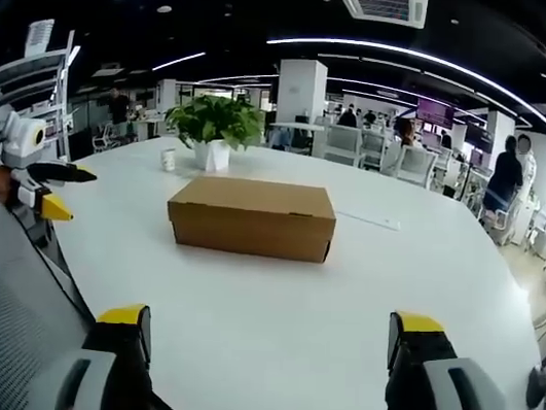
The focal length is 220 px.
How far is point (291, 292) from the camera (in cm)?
31.8
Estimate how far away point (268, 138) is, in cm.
479.9
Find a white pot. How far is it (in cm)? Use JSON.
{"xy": [213, 155], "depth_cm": 80.0}
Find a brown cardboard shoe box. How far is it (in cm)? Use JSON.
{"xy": [231, 214], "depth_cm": 35.6}
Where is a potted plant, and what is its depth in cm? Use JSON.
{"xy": [211, 124], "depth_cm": 69.6}
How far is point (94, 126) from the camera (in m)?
4.400
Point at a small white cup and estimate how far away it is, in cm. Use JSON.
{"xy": [168, 156], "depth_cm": 79.9}
